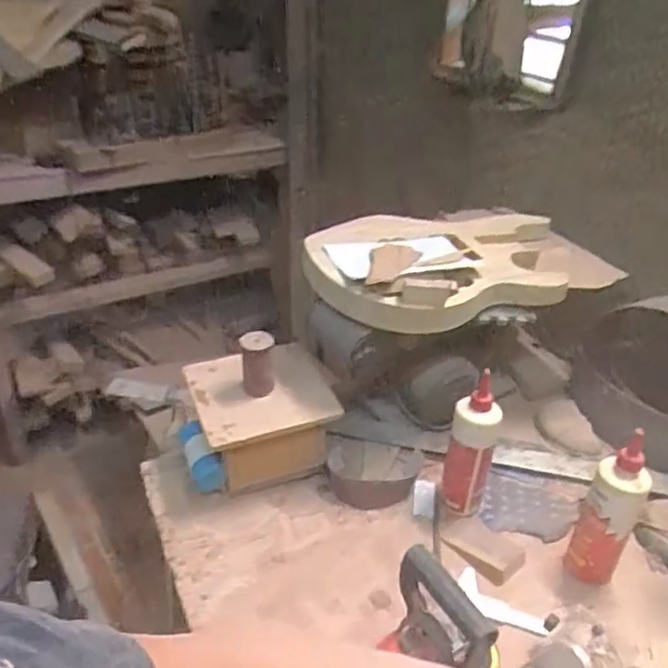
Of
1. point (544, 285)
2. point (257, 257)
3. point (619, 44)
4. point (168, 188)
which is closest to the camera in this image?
point (544, 285)

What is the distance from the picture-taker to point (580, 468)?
105.2 centimetres

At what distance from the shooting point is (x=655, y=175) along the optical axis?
127.9 cm

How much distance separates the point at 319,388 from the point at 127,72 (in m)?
0.866

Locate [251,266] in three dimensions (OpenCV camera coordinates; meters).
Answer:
(-0.262, -0.216, 2.052)

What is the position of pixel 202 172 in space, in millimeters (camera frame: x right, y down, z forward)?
(-363, -445, 1777)

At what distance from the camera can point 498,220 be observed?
1188mm

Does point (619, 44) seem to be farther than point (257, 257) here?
No

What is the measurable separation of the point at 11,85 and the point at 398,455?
1036mm

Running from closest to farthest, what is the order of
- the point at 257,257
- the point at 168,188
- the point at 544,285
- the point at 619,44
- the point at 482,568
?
1. the point at 482,568
2. the point at 544,285
3. the point at 619,44
4. the point at 168,188
5. the point at 257,257

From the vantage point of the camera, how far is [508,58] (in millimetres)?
1365

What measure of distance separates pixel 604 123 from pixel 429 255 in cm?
56.3

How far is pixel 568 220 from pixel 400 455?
73.0 cm

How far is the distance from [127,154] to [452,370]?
3.101 feet

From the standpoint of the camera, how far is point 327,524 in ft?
3.113

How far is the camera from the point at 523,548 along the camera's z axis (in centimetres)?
92.4

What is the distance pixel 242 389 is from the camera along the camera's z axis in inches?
38.58

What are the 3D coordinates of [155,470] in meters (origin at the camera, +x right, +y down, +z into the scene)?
(-0.277, 0.212, 1.002)

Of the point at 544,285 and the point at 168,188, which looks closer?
the point at 544,285

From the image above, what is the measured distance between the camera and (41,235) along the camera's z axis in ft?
5.204

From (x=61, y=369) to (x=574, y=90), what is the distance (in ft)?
4.860

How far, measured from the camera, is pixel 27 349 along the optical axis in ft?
5.766

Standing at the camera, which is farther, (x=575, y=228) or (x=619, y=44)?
(x=575, y=228)
